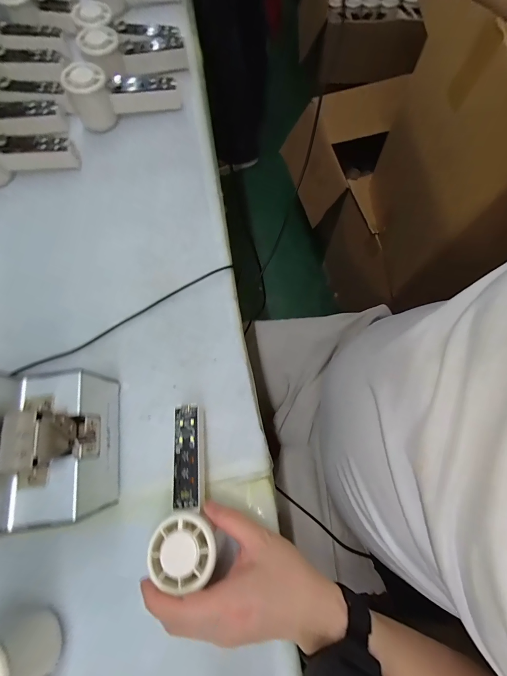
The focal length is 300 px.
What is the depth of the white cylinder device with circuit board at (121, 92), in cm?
43.3
